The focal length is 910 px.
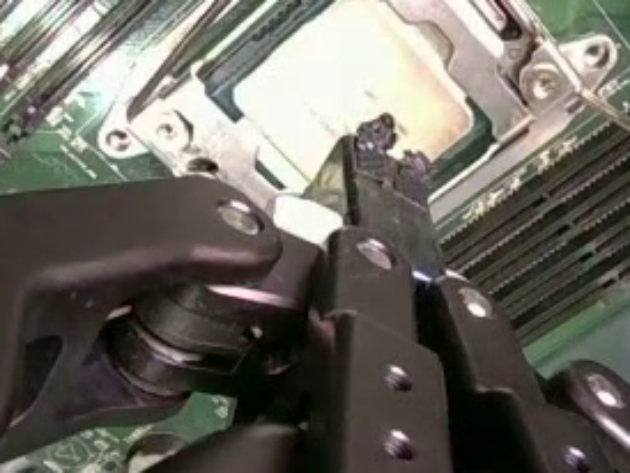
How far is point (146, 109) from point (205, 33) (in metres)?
0.022

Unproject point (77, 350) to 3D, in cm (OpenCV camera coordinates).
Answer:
(-2.6, 1.3, 10.1)

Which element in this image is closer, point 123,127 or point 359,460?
point 359,460

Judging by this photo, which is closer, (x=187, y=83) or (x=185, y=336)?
(x=185, y=336)

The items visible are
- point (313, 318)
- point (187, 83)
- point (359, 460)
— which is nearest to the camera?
point (359, 460)

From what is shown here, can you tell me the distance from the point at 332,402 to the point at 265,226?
38 mm

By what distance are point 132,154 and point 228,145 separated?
0.025m

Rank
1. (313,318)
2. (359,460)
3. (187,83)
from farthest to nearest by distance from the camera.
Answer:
(187,83), (313,318), (359,460)

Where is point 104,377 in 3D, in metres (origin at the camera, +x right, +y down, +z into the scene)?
(-0.025, 0.017, 0.110)

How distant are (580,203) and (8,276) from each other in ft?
0.528

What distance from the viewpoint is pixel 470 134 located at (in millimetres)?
206

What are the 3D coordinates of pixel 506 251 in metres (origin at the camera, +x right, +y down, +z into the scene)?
(0.047, 0.004, 0.224)

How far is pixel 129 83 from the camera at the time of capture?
0.203 m

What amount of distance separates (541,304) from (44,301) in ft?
0.547

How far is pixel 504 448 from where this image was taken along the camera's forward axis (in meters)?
0.100

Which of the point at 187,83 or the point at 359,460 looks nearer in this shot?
the point at 359,460

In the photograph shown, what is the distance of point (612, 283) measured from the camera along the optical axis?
0.229 m

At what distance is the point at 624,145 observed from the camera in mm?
208

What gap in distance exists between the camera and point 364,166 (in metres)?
0.156

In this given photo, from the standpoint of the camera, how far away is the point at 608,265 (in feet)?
0.743

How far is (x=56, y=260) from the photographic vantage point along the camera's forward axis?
3.58 inches

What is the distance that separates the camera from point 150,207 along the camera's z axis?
0.109 meters

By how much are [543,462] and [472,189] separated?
12.9cm
